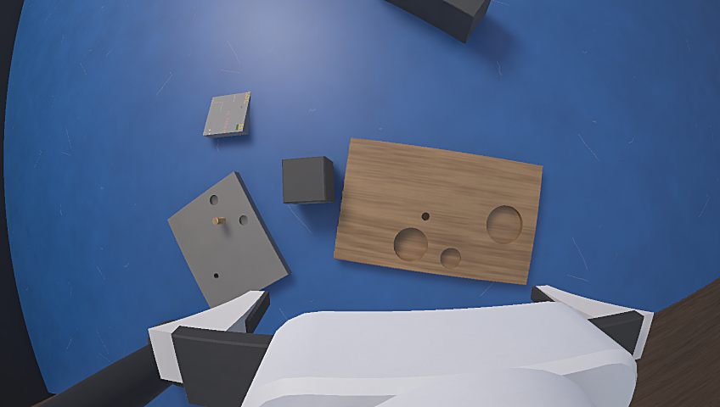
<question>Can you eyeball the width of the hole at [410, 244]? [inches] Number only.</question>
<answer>1.3</answer>
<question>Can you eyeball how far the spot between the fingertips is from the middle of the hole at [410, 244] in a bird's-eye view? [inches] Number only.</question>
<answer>0.2</answer>
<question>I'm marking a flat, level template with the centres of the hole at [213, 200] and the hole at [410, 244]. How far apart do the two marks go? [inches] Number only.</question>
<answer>8.7</answer>
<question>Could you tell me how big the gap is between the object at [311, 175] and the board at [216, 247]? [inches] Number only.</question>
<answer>1.6</answer>
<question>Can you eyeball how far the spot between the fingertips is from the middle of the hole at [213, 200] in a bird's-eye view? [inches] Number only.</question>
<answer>8.5</answer>
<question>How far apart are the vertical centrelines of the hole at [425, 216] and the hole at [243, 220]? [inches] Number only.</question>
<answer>7.6</answer>
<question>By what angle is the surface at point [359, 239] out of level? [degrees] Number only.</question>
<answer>0</answer>
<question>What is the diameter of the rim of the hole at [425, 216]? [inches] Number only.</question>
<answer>0.3</answer>
